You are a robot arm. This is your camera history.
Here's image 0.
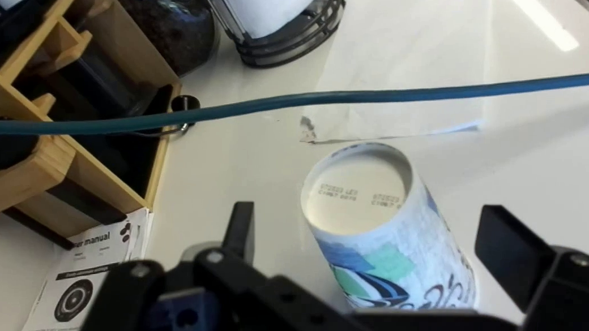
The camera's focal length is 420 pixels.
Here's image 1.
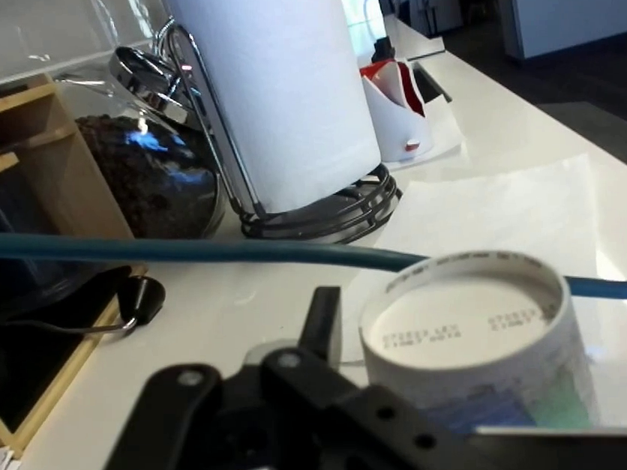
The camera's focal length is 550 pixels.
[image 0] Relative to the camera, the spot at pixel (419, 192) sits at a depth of 20.3 centimeters.
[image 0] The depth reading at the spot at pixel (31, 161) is 34.1 centimeters.
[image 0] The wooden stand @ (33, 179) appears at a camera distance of 35.3 centimeters.
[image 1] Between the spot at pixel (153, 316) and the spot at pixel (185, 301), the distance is 2.9 centimeters.
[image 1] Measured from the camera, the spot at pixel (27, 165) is 52.0 centimeters away.
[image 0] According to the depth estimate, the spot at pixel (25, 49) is 37.2 centimeters from the camera.
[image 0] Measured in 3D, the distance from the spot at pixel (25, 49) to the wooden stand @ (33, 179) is 11.9 centimeters.
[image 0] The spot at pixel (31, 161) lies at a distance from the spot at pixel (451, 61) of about 39.2 centimeters.
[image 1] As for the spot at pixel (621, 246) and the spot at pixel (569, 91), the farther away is the spot at pixel (569, 91).
